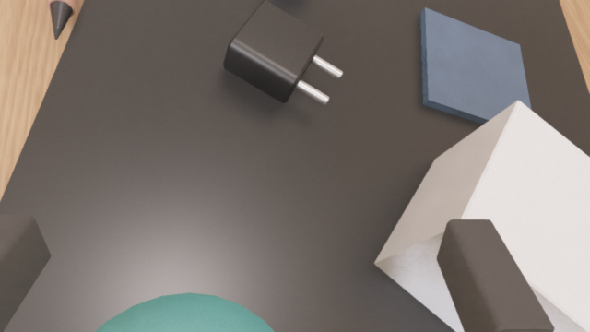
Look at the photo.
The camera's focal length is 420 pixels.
**Question:** Which one's further back, the tile at pixel (469, 69) or the box at pixel (521, 204)?
**Answer:** The tile, I'd say.

**Question:** Say whether the point at (2, 36) is located less than 30 cm from the camera that shot this. Yes or no?
**Answer:** yes

**Question:** The point at (231, 32) or the point at (54, 111), which one's closer?
**Answer:** the point at (54, 111)

**Question:** Who is nearer to the camera, the point at (401, 150) or the point at (279, 267)?
**Answer:** Pretty sure it's the point at (279, 267).

